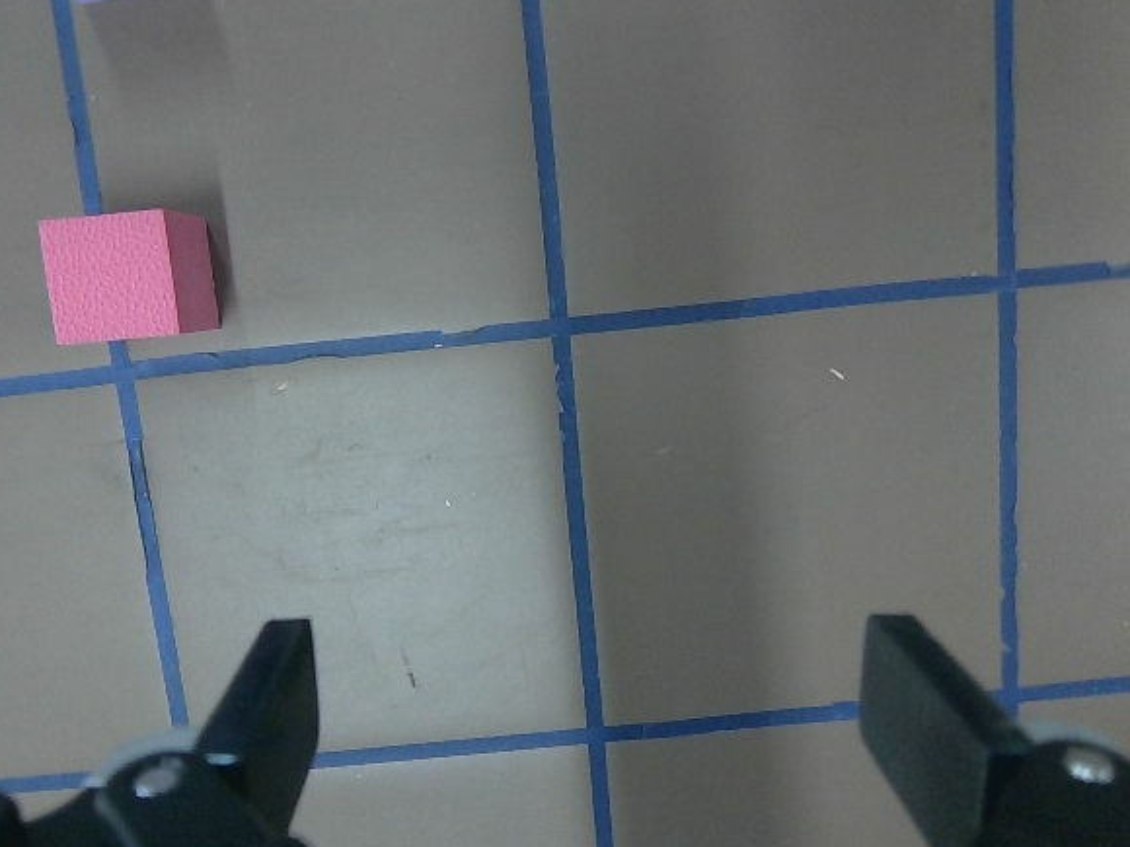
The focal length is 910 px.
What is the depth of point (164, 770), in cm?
10.0
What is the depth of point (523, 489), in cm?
50.7
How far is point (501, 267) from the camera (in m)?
0.487
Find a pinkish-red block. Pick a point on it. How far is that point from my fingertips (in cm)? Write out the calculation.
Where the fingertips would meet: pixel (588, 632), depth: about 15.9 cm
Pinkish-red block: pixel (127, 273), depth: about 42.9 cm
Forward = object depth - fingertip depth = 42.9 - 15.9 = 27.0 cm
Right of the fingertips: about -19.7 cm
Down from the fingertips: about -10.4 cm
Straight-line distance = sqrt(forward^2 + right^2 + down^2) = sqrt(27.0^2 + (-19.7)^2 + (-10.4)^2) = 35.0 cm
